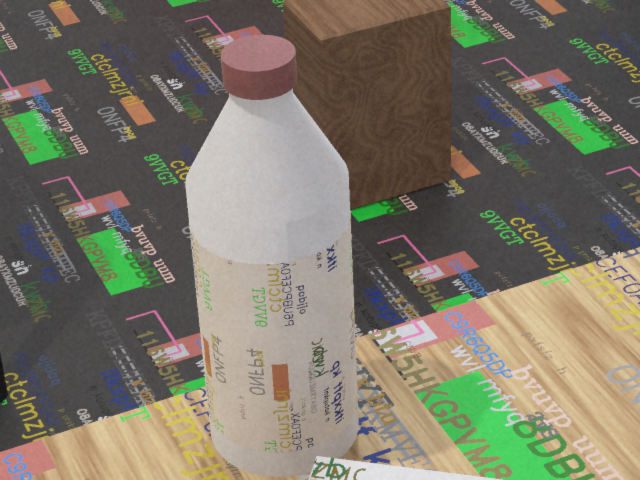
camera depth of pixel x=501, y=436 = 32.2 inches.
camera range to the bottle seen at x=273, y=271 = 29.0 inches.
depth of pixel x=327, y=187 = 28.8 inches.
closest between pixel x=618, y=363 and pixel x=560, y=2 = Pixel x=618, y=363.
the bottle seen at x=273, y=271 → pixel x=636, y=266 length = 10.2 inches.
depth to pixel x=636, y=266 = 36.2 inches.
